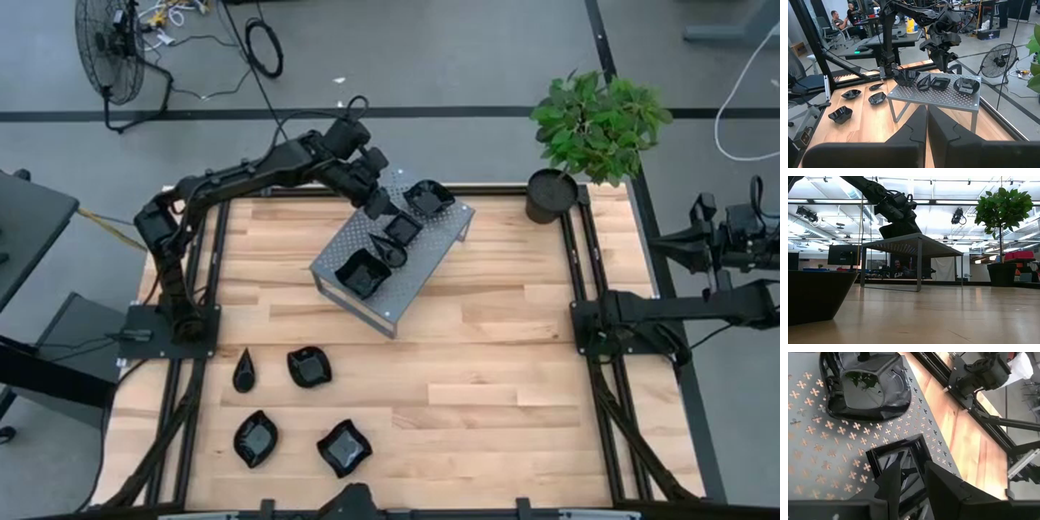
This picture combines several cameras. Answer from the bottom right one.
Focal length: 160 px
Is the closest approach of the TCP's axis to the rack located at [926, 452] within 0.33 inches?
No
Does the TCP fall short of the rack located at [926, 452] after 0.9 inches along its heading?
Yes
